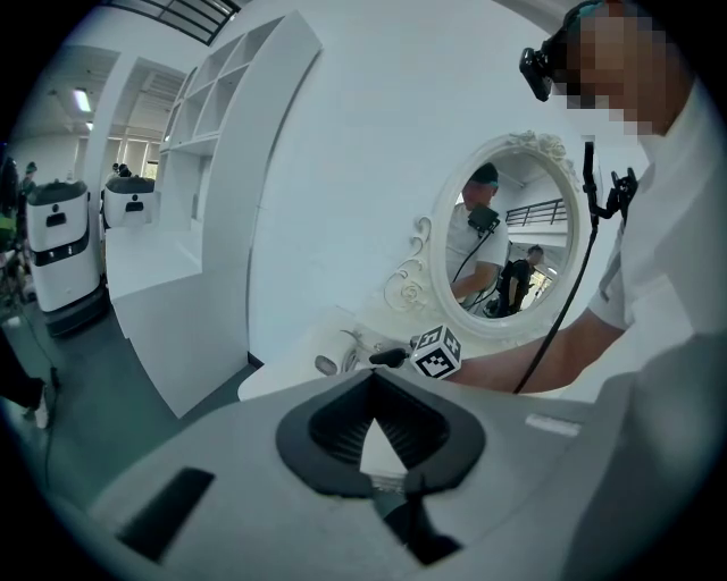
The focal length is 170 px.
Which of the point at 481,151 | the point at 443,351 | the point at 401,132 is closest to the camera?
the point at 443,351

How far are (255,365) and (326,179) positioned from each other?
4.170 feet

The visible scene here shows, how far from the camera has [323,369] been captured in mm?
361

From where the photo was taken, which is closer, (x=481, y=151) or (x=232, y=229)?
(x=481, y=151)

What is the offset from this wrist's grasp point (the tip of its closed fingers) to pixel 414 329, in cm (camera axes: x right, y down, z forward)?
(14.4, 7.7, 42.6)

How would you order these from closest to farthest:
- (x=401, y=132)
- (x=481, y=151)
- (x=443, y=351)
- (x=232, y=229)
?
(x=443, y=351), (x=481, y=151), (x=401, y=132), (x=232, y=229)

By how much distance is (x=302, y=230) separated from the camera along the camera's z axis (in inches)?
25.79

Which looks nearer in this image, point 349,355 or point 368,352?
point 349,355

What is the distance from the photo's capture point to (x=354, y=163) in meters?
0.52

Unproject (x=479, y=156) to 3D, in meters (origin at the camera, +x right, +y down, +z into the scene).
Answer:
(0.328, -0.388, 0.369)

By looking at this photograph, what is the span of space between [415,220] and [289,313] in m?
0.69

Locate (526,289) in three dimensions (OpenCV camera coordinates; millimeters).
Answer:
(554, 2, 470)

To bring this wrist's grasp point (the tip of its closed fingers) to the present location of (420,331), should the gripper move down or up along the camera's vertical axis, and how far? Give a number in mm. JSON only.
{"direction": "down", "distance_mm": 85}

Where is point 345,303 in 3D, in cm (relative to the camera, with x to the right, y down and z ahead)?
(-8.3, 5.7, 67.3)

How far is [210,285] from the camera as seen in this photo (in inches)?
23.89

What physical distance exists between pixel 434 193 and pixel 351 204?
0.917ft

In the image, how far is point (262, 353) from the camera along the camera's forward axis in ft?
3.23

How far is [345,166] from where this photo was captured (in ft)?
1.76

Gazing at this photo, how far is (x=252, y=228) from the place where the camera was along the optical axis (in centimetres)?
72.2

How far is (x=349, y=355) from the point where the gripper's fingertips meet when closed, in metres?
0.29

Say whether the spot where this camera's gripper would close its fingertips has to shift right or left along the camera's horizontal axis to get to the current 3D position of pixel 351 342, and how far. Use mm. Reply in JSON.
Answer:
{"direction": "left", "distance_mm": 47}

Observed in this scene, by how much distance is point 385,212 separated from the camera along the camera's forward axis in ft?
1.77

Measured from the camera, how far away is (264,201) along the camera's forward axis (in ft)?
2.23

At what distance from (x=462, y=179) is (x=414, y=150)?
189mm

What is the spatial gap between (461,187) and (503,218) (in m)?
0.19

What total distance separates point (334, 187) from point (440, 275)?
479 mm

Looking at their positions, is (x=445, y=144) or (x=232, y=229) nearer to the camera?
(x=445, y=144)
